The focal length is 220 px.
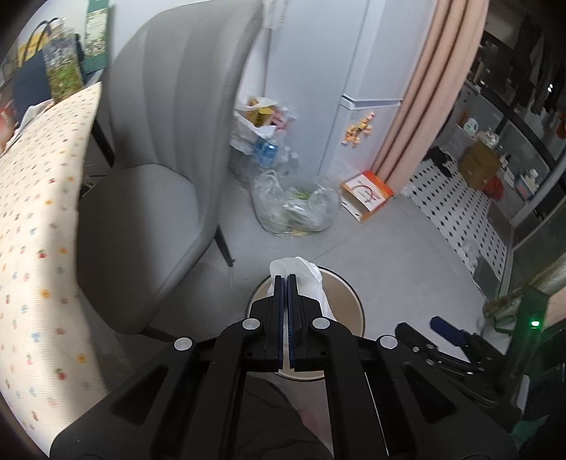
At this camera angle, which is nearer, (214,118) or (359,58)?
(214,118)

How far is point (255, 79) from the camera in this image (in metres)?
0.90

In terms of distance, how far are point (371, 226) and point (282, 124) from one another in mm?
686

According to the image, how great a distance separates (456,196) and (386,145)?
3.418 ft

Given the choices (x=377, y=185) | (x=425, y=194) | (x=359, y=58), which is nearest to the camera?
(x=359, y=58)

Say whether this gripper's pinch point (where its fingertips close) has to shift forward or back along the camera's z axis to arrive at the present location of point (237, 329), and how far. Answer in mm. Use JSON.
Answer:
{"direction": "back", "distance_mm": 58}

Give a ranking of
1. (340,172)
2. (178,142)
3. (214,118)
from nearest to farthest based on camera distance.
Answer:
(214,118) → (178,142) → (340,172)

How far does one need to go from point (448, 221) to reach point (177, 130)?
5.388 feet

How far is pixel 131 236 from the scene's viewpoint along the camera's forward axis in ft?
1.34

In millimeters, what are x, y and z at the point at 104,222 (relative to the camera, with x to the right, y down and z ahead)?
(-450, -11, 411)

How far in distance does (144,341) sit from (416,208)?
163.2 centimetres

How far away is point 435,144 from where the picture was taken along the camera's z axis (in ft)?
5.96

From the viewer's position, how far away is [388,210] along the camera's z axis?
117.5 cm

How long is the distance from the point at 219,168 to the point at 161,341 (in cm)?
69.4

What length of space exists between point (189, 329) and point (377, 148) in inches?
49.01

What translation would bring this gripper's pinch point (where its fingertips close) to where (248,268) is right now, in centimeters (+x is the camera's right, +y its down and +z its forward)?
(-13.9, 13.4, 74.1)

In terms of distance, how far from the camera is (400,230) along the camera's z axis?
1105 mm

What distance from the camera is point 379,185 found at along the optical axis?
1.13 metres

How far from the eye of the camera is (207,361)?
6.4 cm

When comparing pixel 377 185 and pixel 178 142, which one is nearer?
pixel 178 142

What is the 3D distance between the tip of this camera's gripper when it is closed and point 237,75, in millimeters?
289

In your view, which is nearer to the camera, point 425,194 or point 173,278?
point 173,278

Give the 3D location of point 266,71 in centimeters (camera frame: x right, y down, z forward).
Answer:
(-8.3, -77.1, 88.3)

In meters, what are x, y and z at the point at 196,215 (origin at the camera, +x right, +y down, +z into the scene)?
(-0.196, -0.025, 0.464)

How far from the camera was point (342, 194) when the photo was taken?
110.5 cm

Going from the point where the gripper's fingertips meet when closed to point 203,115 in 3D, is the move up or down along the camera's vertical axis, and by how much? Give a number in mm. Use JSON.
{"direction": "up", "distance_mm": 229}

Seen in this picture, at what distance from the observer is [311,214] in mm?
843
